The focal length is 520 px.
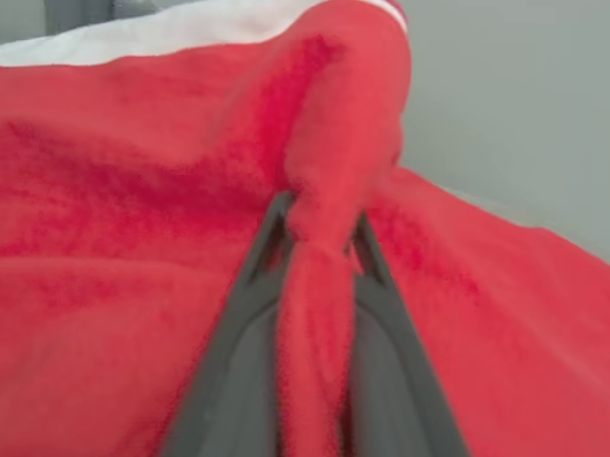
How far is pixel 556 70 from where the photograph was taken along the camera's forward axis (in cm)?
47.7

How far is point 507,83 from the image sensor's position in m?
0.496

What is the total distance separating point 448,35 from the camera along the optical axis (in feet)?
1.515

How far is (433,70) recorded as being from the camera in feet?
1.623

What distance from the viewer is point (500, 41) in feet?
1.510

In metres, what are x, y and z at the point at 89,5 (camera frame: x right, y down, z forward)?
(-0.204, -0.211, 0.472)

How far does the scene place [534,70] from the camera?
480 millimetres

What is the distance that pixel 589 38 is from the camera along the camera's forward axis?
17.52 inches

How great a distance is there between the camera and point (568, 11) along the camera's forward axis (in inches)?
16.78

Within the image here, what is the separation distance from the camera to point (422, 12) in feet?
1.461
